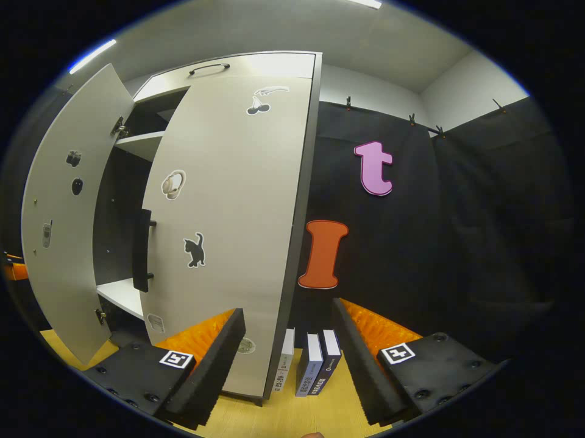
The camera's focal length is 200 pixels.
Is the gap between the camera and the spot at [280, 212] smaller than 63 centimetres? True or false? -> True
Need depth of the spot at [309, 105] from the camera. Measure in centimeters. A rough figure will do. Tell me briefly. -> It's 30 centimetres away.
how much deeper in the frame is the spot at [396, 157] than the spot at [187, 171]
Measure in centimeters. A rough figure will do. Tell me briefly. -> Around 51 centimetres, I think.
